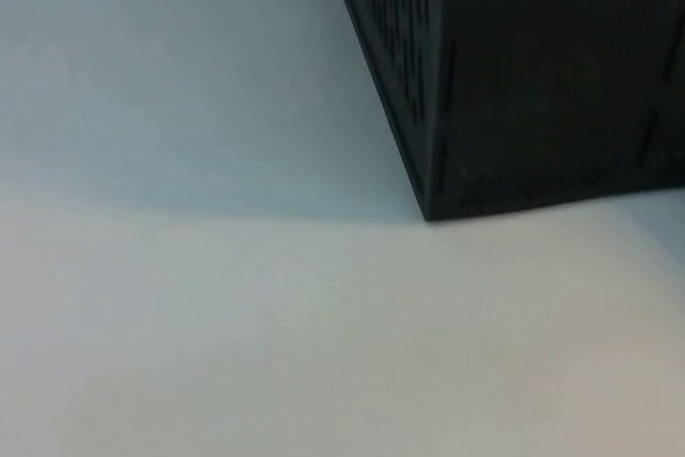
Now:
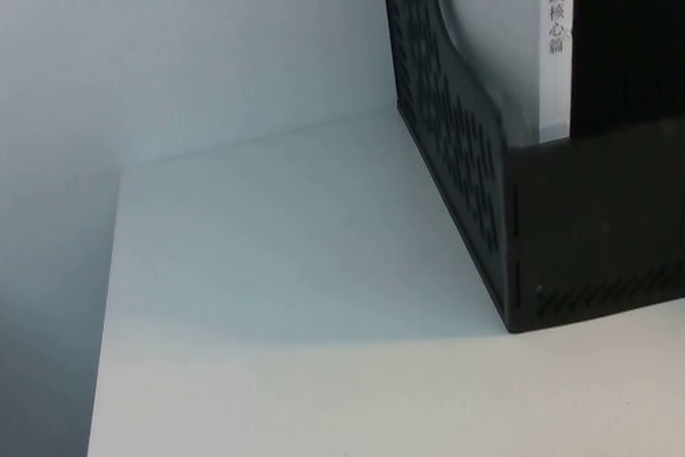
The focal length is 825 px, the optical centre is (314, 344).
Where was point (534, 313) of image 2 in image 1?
[455, 200]
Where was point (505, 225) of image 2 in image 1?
[436, 92]
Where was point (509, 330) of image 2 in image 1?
[426, 218]
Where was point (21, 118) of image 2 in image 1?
out of view
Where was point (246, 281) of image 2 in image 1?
[128, 128]
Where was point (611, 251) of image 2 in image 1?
[548, 137]
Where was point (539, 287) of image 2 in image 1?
[464, 170]
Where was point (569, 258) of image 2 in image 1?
[502, 140]
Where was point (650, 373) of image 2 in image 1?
[571, 278]
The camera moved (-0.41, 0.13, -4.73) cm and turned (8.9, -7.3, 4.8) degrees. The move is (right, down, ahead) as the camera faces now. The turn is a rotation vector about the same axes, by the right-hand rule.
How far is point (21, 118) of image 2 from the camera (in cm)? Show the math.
Match in image 1: out of view, so can't triangulate
Estimated depth ≈ 50.4 cm
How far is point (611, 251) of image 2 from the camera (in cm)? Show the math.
Match in image 1: (548, 137)
Lens distortion: small
Corrected for the turn = (548, 137) rotated by (-8.9, 7.3, -4.8) degrees = (644, 240)
Shift in x = 644 - 611 = 33 px
Pixels from centre = 644 - 314 = 330 px
Depth = (focal length * move right - pixels from centre * move ahead) / shift = (825 * (-0.41) - 330 * (-4.73)) / 33 = (-338.25 - (-1560.9)) / 33 = 1222.65 / 33 = 37.1 cm
